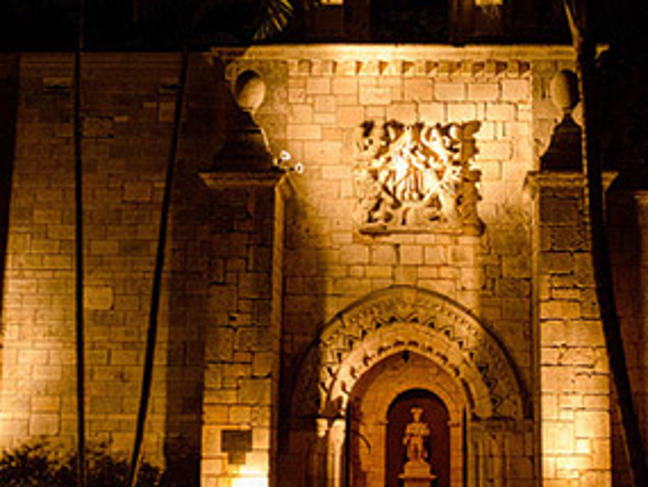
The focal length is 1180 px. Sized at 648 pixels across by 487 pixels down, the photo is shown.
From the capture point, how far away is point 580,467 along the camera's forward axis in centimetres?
1457

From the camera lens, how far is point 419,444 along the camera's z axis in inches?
966

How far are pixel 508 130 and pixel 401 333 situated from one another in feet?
10.2

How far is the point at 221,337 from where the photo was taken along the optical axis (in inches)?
590

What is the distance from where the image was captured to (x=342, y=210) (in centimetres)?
1606

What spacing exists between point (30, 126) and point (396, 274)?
576 cm

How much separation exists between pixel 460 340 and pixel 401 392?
7.19m

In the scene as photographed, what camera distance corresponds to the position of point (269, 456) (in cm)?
1481

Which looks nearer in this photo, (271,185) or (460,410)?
(271,185)

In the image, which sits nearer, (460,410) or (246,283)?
(246,283)

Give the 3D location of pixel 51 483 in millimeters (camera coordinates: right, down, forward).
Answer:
(-3493, 3059, 15693)

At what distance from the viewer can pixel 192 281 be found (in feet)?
54.8

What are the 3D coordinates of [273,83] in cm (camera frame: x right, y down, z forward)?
(-69, -221, 1625)

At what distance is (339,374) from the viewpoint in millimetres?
15789

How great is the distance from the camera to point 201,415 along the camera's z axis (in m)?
16.2

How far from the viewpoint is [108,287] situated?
16.7 meters

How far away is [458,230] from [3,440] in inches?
266

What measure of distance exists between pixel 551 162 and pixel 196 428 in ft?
19.6

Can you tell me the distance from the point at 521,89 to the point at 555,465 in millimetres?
4997

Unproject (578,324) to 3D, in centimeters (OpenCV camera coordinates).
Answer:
(317, 100, 1473)
